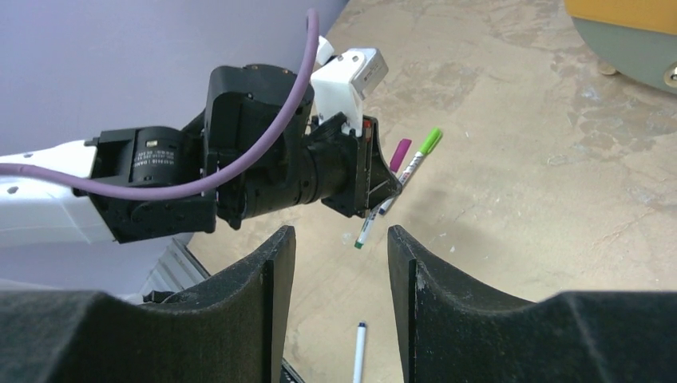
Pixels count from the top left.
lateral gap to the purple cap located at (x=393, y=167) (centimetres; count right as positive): +5.9
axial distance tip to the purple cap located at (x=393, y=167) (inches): 7.8
